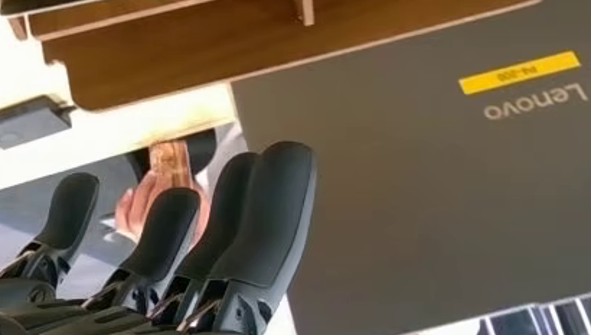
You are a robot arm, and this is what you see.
Operator: Can you tell how far the spot at (495, 2) is from the camera? Answer in cm.
Robot: 25.0
Operator: Please report the distance between the lens and the spot at (480, 139). Answer in cm.
Robot: 40.0
Operator: How far is it from the spot at (564, 12) over to the spot at (519, 244)? Answer in cm.
Robot: 17.0
